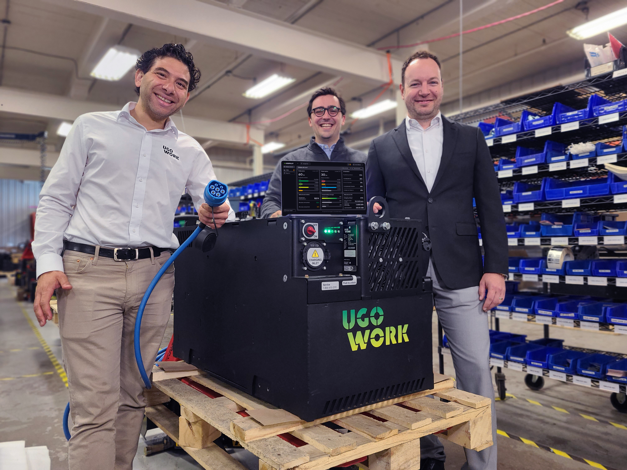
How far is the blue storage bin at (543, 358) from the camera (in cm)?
237.7
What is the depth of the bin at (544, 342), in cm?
258.1
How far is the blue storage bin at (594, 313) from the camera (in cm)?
218.8
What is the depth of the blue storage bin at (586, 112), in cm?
225.1
